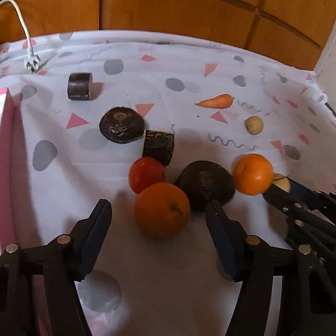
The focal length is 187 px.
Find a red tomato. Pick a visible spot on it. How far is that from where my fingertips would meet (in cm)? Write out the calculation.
Where the fingertips would meet: pixel (157, 200), depth ≈ 13.1 cm
Red tomato: pixel (147, 174), depth ≈ 14.1 cm
Forward = object depth - fingertip depth = 14.1 - 13.1 = 1.0 cm
Right of the fingertips ≈ -0.8 cm
Down from the fingertips ≈ -1.7 cm
Total distance = √(forward² + right² + down²) = √(1.0² + (-0.8)² + (-1.7)²) = 2.1 cm
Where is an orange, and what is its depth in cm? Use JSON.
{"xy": [162, 209], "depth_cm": 11.3}
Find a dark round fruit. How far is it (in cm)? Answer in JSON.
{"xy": [206, 186], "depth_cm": 14.1}
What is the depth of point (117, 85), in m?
0.250
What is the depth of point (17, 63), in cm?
27.3
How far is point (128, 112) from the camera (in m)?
0.185
